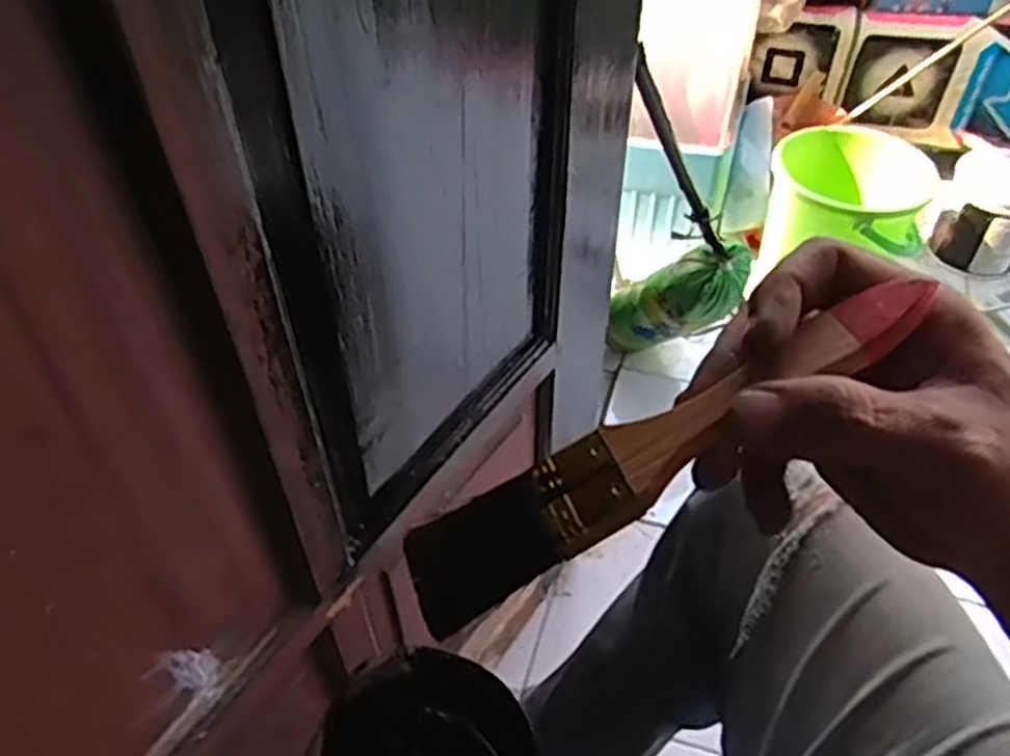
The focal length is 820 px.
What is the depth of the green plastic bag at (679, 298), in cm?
129.5
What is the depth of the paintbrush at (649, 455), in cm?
23.7
